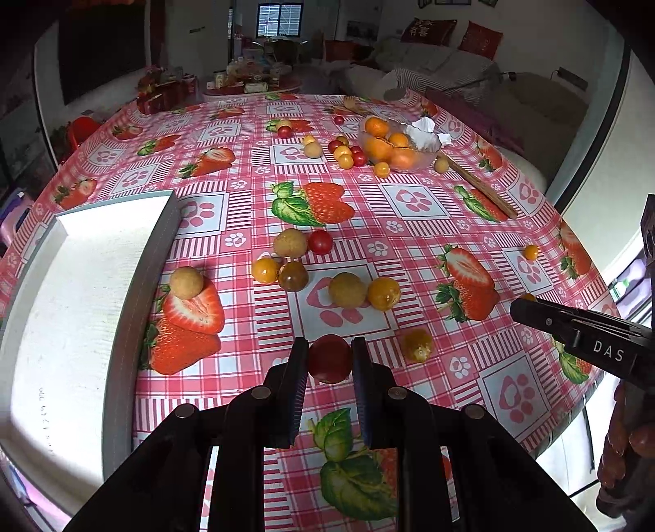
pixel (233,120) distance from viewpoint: 15.8 inches
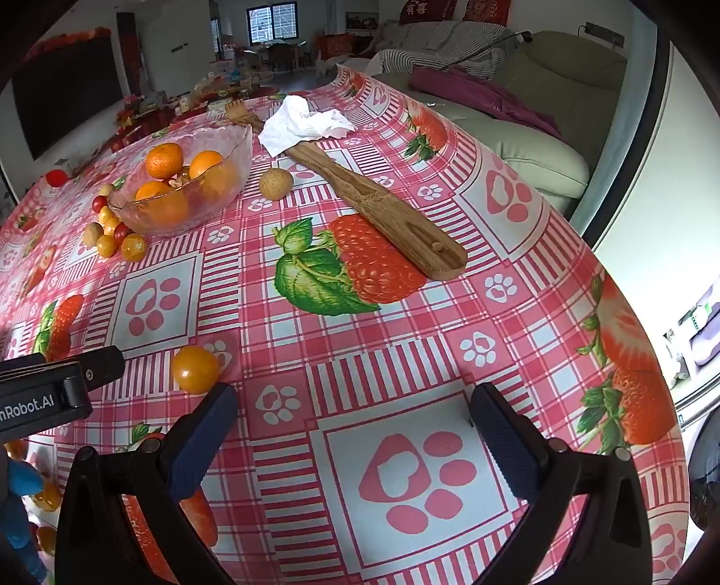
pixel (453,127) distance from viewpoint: 6.5 inches
